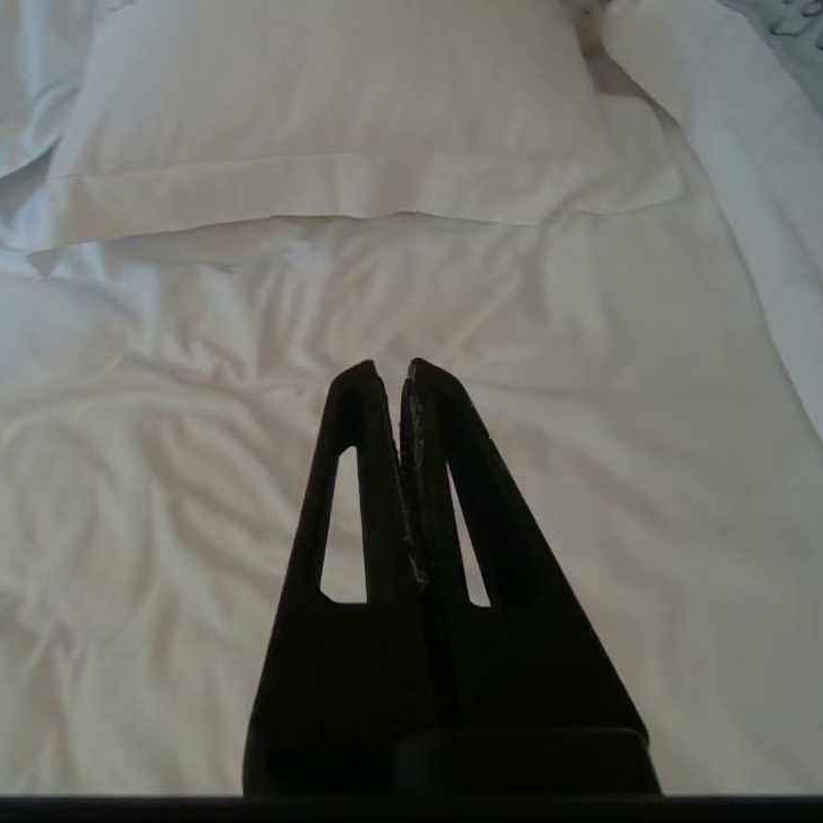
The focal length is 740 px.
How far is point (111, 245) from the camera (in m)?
0.607
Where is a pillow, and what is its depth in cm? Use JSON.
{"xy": [269, 106], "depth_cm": 51.6}
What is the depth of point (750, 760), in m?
0.348
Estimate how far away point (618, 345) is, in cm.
48.5
